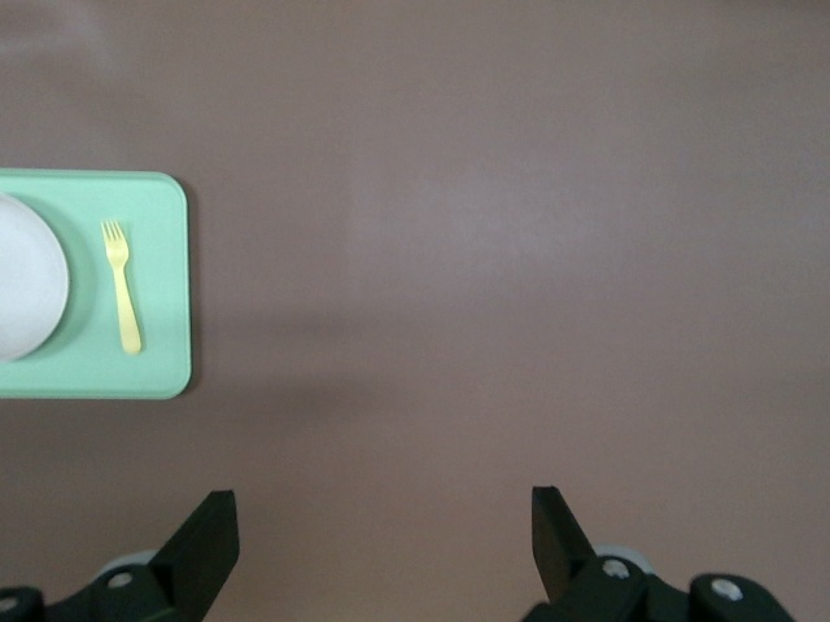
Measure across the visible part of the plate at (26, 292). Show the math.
Actual size ≈ 15.9 cm
Edges: (35, 213), (35, 349)
Apparent size = 349 − 213 = 136 px
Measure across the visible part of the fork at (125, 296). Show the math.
Actual size ≈ 15.8 cm
Edges: (112, 221), (135, 354)
Apparent size = √((135 − 112)² + (354 − 221)²) = 135 px
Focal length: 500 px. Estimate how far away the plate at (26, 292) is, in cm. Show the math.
Depth = focal length × actual size / apparent size = 500 × 15.9 / 136 = 58.5 cm
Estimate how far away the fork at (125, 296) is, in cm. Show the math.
Depth = focal length × actual size / apparent size = 500 × 15.8 / 135 = 58.5 cm
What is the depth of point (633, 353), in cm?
61.7
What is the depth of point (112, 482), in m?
0.614
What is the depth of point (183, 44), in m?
0.567
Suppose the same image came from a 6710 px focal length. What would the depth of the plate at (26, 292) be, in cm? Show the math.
Depth = focal length × actual size / apparent size = 6710 × 15.9 / 136 = 784.5 cm
